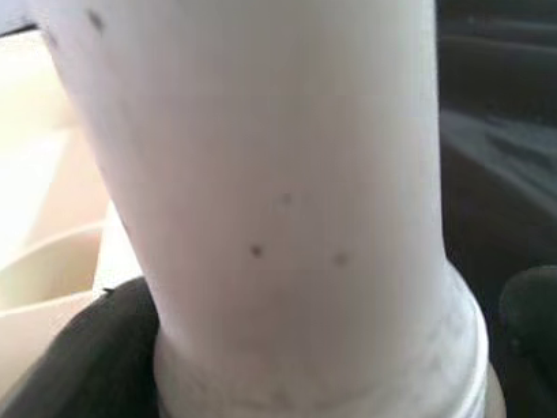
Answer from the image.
Tell me how far it is between pixel [187, 287] and pixel [102, 326]. Measure in centimeters. No need to be exact. Just the number. Answer: 2
Pixel [435, 357] is how far from the camera (centimeters)? No need to be exact. Just the number. Answer: 6
Need depth of pixel [102, 326] from the camera. Measure in centimeters. No need to be exact. Just the number. Answer: 8
